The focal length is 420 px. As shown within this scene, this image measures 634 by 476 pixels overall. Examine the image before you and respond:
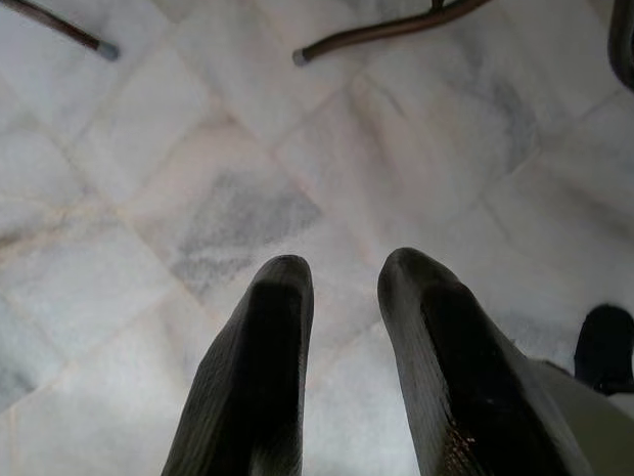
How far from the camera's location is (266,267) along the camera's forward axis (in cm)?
9.1

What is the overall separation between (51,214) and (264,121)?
0.411m

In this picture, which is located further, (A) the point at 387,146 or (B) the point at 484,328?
(A) the point at 387,146

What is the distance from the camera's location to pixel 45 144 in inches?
29.32

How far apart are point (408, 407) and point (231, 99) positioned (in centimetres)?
71.1

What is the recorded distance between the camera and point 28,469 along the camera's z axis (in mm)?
694

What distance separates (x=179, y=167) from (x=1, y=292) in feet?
1.262

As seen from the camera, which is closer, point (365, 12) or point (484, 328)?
point (484, 328)

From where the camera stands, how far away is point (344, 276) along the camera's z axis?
67.4 cm

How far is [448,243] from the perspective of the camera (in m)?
0.664

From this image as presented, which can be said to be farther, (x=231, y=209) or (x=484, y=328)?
(x=231, y=209)

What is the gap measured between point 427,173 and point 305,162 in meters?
0.203

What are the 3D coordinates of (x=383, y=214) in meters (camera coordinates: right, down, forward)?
(0.109, -0.039, 0.678)

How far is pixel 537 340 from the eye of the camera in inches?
25.09

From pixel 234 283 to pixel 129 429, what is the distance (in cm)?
30.1

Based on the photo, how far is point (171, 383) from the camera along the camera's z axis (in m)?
0.686

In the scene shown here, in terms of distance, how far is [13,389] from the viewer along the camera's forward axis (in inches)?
27.84

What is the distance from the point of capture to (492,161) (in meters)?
0.671

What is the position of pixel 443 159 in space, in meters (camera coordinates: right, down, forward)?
(0.206, -0.129, 0.678)

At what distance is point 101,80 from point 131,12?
13.6 cm

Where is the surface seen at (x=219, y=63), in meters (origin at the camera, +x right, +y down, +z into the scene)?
(-0.171, -0.304, 0.724)
